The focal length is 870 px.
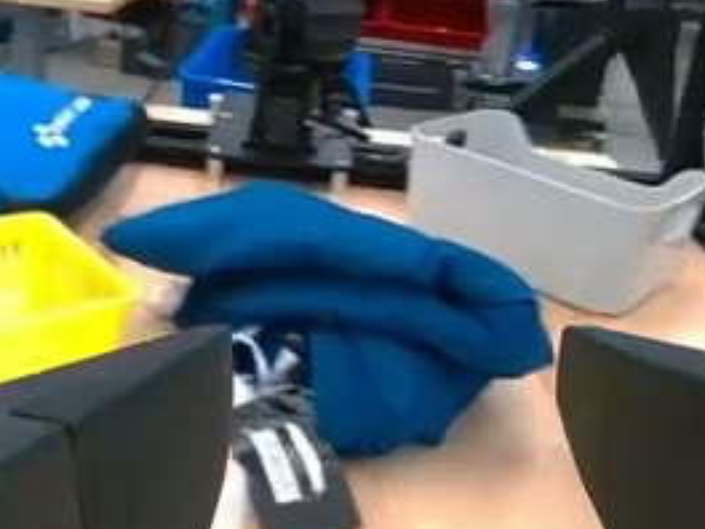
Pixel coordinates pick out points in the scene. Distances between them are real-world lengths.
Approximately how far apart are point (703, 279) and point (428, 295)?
35.6 centimetres

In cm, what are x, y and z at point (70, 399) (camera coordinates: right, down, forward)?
(-2.2, 1.0, 6.7)

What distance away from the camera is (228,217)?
17.14 inches

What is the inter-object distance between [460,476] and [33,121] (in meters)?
0.387

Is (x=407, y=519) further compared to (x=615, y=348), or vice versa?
(x=407, y=519)

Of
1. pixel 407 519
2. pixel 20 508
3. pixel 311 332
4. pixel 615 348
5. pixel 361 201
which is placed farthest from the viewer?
pixel 361 201

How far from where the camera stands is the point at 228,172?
730 millimetres

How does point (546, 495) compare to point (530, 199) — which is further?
point (530, 199)

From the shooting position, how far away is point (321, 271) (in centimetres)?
41.2

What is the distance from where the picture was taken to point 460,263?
38.8 centimetres

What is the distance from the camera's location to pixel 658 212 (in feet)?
1.781

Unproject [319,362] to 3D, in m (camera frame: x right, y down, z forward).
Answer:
(-0.016, 0.044, 0.399)

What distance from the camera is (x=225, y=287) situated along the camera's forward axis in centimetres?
44.8

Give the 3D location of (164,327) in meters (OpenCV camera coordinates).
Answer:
(-0.106, 0.035, 0.486)

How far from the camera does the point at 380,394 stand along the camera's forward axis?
1.285ft

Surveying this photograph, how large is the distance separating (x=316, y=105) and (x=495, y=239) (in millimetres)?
230

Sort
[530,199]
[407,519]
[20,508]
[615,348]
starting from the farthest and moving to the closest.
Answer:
[530,199], [407,519], [615,348], [20,508]

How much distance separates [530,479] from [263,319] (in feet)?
0.483

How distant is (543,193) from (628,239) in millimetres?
62

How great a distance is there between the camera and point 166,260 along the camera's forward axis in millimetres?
432

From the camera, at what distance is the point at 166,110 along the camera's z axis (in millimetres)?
845

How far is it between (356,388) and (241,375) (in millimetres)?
54
